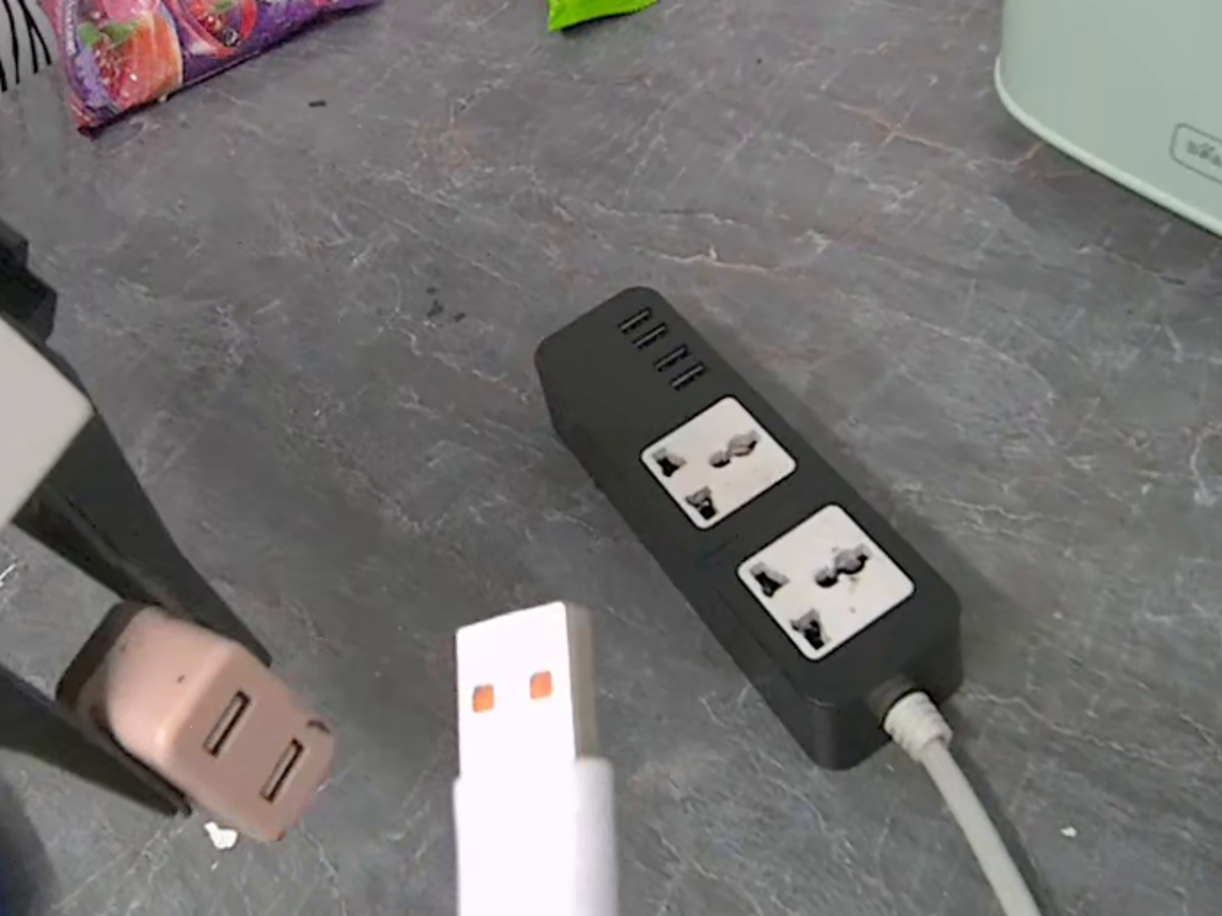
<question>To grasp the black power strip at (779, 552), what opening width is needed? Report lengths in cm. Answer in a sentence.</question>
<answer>The black power strip at (779, 552) measures 5.4 cm across.</answer>
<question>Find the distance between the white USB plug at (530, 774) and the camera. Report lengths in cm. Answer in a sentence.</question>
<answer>The camera is separated from the white USB plug at (530, 774) by 9.4 cm.</answer>
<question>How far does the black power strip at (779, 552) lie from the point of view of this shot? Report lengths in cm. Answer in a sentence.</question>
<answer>The camera is separated from the black power strip at (779, 552) by 32.6 cm.</answer>
